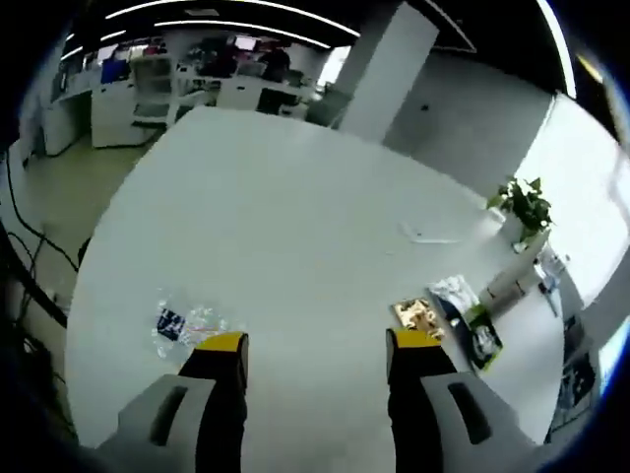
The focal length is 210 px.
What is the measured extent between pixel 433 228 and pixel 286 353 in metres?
0.387

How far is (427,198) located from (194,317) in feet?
1.952

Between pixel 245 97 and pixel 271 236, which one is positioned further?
pixel 245 97

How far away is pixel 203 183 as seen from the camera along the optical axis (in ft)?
0.832

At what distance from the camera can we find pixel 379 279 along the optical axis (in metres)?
0.236

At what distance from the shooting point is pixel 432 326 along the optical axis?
7.96 inches

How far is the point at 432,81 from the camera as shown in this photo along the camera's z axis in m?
2.228

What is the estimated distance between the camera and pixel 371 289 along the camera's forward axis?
0.727 ft

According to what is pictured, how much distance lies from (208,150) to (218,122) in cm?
19.7

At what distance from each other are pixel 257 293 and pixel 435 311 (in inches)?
8.35

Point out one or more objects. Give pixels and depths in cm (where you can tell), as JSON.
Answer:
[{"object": "crumpled clear wrapper", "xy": [179, 323]}, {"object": "green box", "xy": [483, 341], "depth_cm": 19.8}, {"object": "white packet", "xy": [454, 290], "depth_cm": 26.2}, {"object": "potted plant", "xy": [523, 203]}]

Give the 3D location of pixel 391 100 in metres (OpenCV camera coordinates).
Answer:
(0.931, -1.748, 2.148)

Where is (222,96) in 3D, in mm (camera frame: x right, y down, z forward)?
(-851, -1248, 1407)

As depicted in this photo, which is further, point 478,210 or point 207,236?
point 478,210

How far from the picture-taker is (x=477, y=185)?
1941 mm

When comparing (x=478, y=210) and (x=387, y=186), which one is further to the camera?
(x=478, y=210)

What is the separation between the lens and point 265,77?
7.802 feet

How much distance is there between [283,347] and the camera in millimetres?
147
